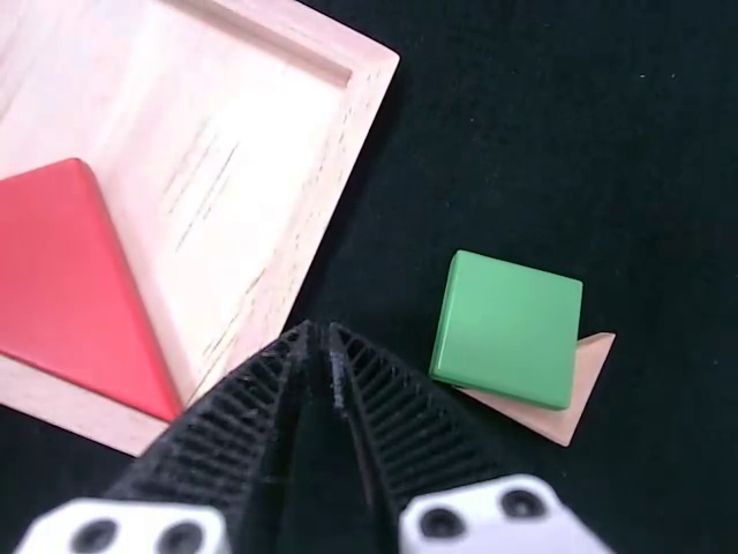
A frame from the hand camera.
distance camera to the green square: 5 inches
spatial distance the green square at (507, 328) to the tan triangle at (577, 391): 1 inch
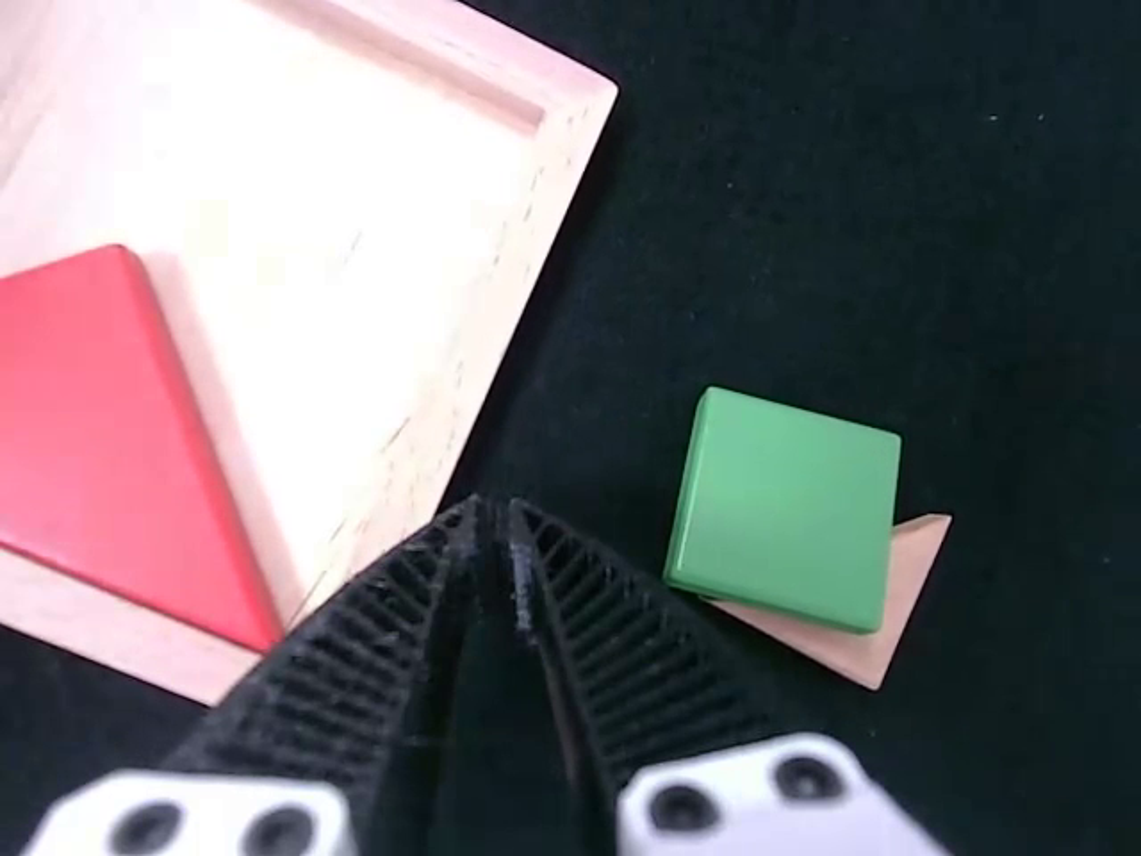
distance camera to the tan triangle at (885, 626): 6 inches
spatial distance the tan triangle at (885, 626) to the red triangle at (107, 428): 5 inches
